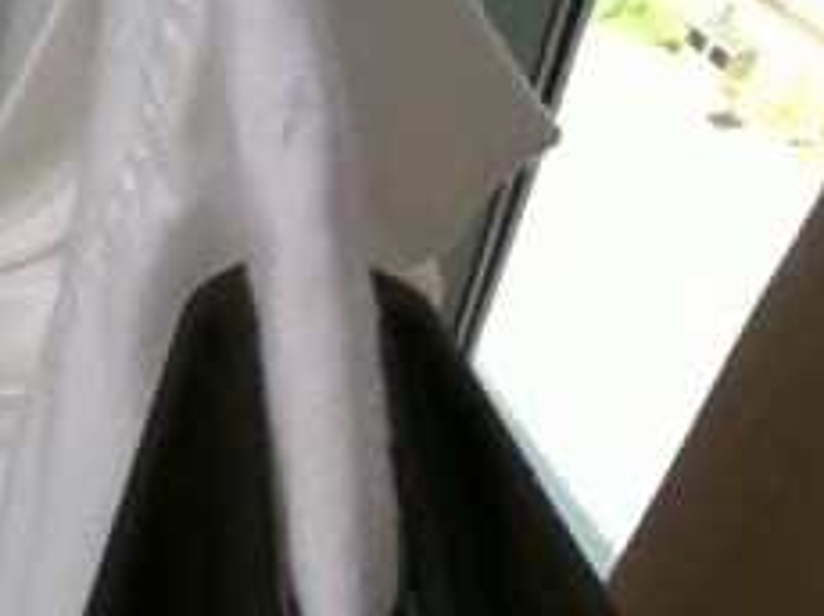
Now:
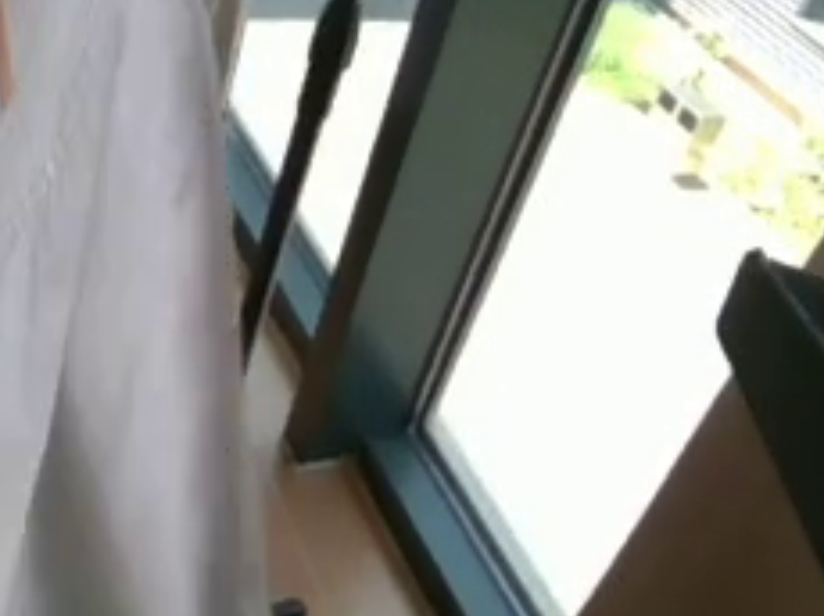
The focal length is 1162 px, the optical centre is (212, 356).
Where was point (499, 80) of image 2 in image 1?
[508, 27]
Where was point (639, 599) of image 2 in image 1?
[679, 545]
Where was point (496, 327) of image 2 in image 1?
[523, 281]
